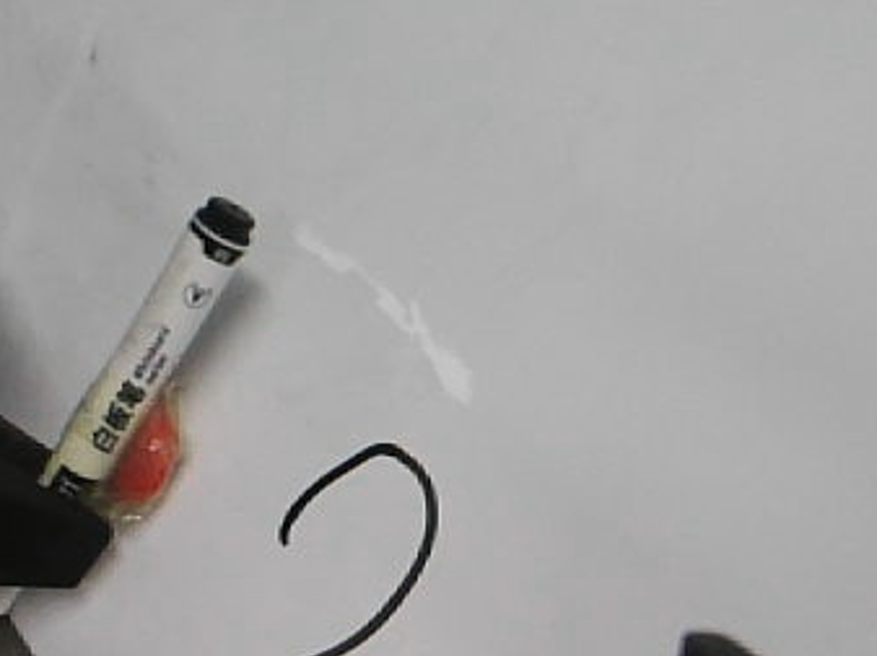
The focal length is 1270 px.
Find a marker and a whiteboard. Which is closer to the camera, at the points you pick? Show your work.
Marker: at (190, 283), depth ≈ 31.2 cm
Whiteboard: at (686, 146), depth ≈ 27.8 cm
Comparison: 27.8 < 31.2
Closer to the camera: whiteboard
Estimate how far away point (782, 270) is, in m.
0.26
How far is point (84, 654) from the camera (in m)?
0.34
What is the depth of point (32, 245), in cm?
38.1
